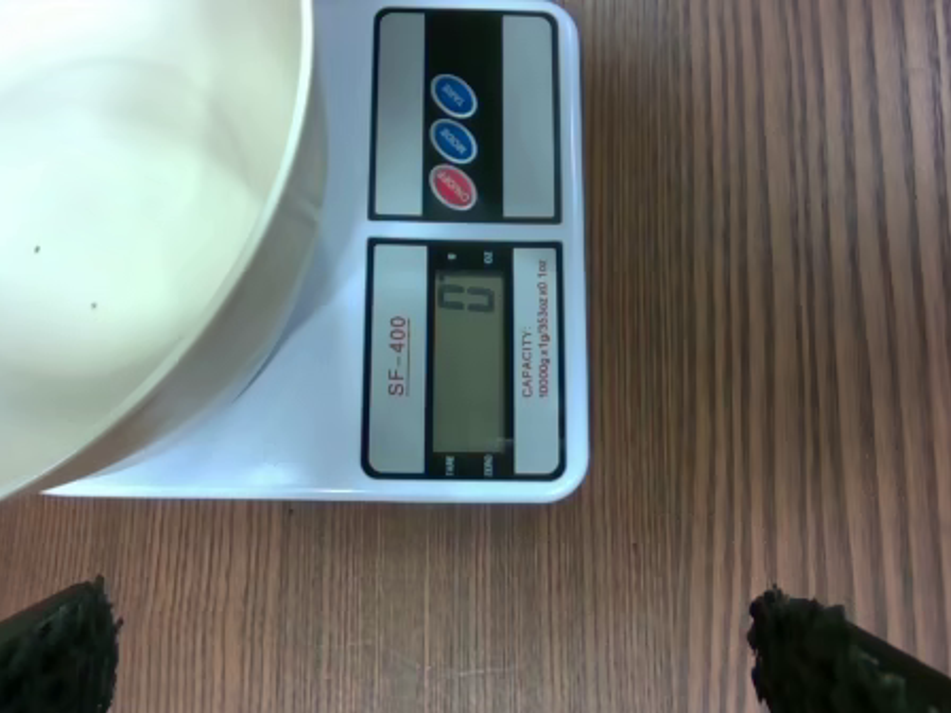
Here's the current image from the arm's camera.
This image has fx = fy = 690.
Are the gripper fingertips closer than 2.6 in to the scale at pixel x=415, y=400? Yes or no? no
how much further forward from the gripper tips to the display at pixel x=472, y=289 117 mm
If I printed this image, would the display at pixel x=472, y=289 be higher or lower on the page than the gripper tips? higher
